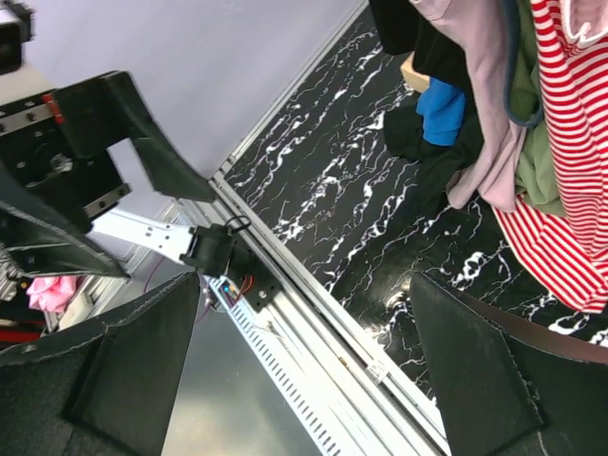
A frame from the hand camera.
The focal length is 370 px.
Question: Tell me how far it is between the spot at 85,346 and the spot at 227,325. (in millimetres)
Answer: Straight line: 655 millimetres.

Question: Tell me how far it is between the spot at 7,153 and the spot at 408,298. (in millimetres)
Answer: Straight line: 496 millimetres.

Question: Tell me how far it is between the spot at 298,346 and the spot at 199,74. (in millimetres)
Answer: Straight line: 577 millimetres.

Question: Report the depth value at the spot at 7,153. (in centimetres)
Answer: I'd say 24.2 centimetres.

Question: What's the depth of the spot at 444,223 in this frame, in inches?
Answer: Roughly 22.4 inches from the viewpoint.

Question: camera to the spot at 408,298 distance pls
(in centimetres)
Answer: I'd say 55.8 centimetres.

